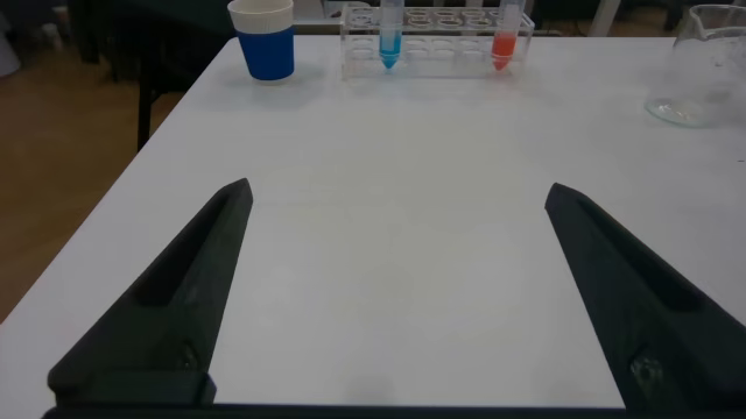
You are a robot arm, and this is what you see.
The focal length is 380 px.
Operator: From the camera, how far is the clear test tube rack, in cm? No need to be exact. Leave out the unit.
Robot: 52
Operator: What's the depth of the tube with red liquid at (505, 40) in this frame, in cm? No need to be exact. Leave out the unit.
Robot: 47
